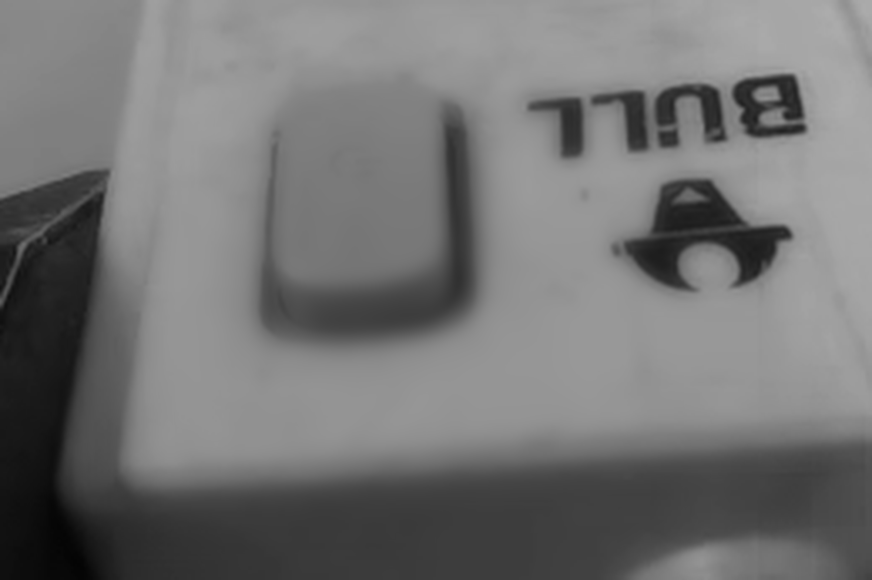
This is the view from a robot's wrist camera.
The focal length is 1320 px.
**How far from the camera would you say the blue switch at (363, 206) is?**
0.076 m

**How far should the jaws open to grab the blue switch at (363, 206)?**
0.011 m

